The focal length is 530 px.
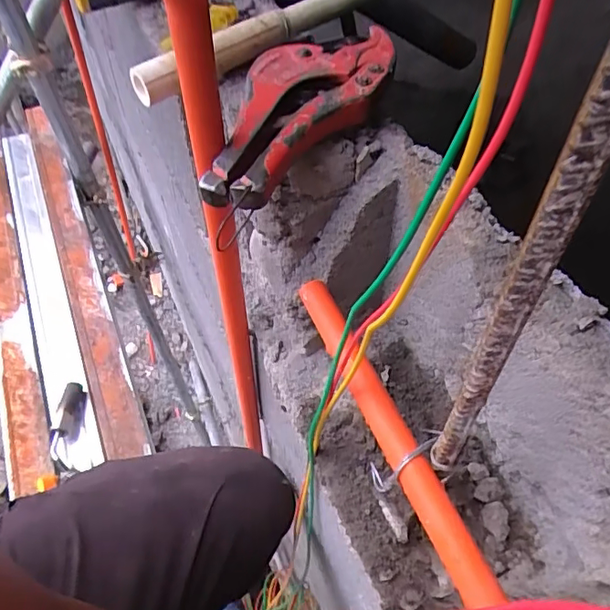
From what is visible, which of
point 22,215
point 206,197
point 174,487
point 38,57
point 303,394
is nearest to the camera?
point 206,197

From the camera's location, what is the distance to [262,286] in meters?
0.501

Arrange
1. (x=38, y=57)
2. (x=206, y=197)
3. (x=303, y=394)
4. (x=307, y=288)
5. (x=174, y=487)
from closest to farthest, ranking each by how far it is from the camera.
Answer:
(x=206, y=197), (x=307, y=288), (x=303, y=394), (x=174, y=487), (x=38, y=57)

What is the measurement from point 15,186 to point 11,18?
484mm

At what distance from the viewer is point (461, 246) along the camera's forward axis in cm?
30.3

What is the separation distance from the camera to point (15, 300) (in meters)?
1.159

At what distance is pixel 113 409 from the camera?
3.194ft

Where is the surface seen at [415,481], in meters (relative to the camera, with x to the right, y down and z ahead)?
(0.063, 0.100, 0.299)

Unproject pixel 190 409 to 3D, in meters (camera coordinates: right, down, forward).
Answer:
(-0.565, 0.516, 2.603)

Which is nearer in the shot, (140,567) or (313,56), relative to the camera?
(313,56)

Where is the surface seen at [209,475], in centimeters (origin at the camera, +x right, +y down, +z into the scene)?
(-9.5, 17.0, 52.8)

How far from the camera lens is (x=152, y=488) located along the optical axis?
19.97 inches

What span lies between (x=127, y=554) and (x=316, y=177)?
0.364 m

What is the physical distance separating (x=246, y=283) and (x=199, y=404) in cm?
222.6

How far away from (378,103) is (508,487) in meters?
0.265

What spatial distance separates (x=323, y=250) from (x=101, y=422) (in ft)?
2.442

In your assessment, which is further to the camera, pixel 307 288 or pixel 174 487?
pixel 174 487

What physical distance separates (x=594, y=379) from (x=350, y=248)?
0.589ft

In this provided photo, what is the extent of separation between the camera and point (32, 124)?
1553 millimetres

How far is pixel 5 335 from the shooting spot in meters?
1.098

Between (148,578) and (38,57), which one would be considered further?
(38,57)

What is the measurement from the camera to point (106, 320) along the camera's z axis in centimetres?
110.8

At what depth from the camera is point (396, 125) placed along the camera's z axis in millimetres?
363
